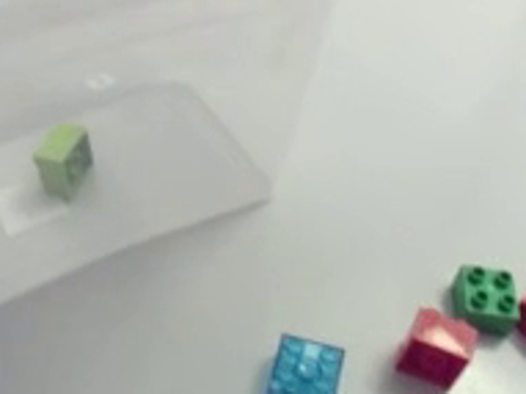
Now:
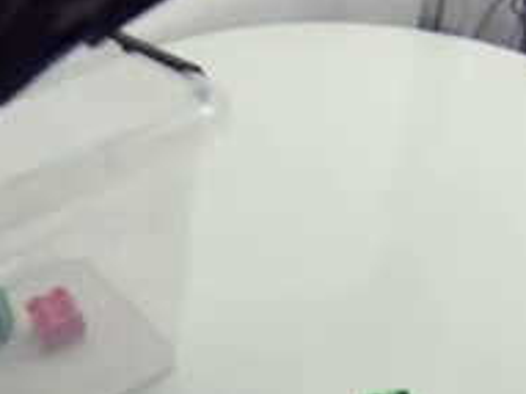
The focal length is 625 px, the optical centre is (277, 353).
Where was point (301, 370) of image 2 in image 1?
[399, 229]
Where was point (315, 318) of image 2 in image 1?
[418, 181]
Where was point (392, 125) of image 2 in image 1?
[512, 18]
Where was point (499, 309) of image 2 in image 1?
out of view
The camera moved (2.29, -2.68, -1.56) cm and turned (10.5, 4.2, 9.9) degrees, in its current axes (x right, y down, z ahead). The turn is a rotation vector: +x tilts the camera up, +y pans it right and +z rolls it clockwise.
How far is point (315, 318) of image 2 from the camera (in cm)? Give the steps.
Match in image 1: (418, 181)
Lens distortion: too large to triangulate
Estimated depth ~ 42.6 cm
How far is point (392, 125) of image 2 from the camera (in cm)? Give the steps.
Match in image 1: (512, 18)
Lens distortion: too large to triangulate
Estimated depth ~ 62.2 cm
